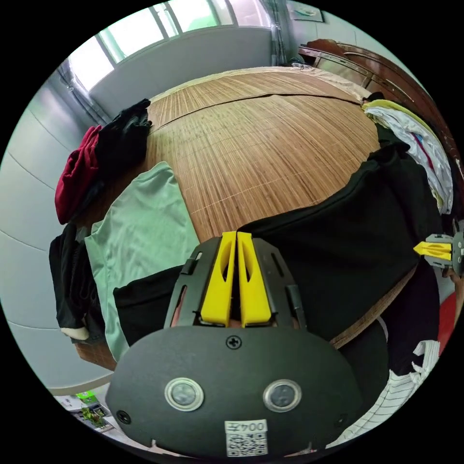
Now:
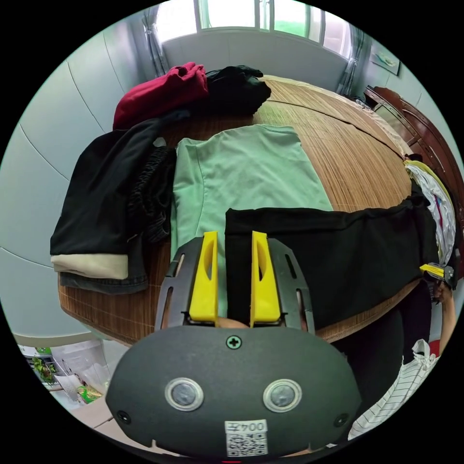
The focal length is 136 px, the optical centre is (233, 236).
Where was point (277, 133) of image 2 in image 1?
[148, 181]
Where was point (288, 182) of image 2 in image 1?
[155, 241]
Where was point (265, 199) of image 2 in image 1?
[137, 269]
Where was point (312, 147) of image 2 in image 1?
[196, 167]
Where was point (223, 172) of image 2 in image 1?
[114, 250]
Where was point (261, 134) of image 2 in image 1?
[136, 190]
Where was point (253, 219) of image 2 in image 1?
[126, 294]
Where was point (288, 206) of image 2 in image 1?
[152, 271]
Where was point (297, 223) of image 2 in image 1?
[154, 290]
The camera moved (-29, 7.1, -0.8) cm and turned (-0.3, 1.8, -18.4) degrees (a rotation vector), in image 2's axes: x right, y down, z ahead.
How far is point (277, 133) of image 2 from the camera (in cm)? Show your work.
Match in image 1: (148, 181)
Lens distortion: too large to triangulate
Depth: about 29.6 cm
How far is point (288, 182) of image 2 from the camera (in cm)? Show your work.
Match in image 1: (155, 241)
Lens distortion: too large to triangulate
Depth: about 26.9 cm
